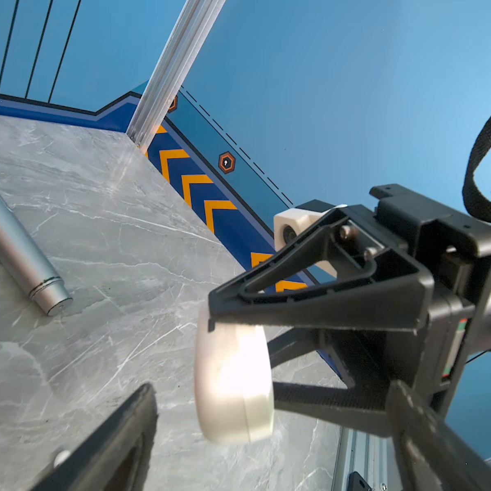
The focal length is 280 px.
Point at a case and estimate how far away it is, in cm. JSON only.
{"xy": [234, 383], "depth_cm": 9.2}
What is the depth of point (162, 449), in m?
0.277
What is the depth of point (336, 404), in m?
0.122
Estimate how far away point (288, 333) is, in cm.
15.9
